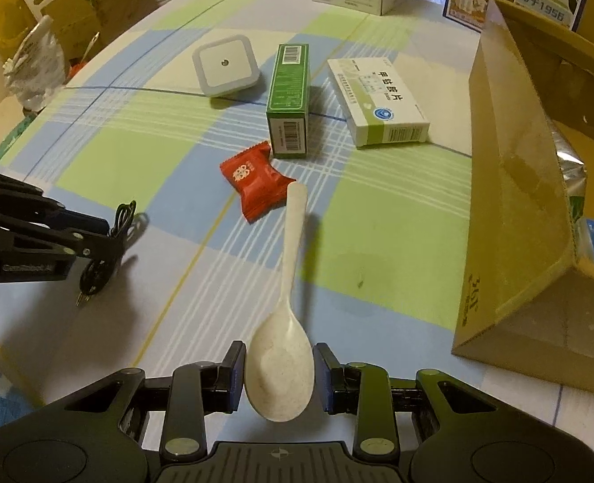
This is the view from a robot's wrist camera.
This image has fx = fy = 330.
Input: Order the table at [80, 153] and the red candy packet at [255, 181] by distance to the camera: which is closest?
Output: the red candy packet
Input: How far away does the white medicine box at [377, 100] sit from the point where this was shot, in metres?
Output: roughly 0.288m
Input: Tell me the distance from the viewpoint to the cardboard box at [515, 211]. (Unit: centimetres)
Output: roughly 14.7cm
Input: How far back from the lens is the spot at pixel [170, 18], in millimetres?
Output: roughly 500mm
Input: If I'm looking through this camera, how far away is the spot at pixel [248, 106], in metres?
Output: roughly 0.336m
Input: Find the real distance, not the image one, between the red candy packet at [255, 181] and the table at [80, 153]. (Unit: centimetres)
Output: roughly 24.0cm
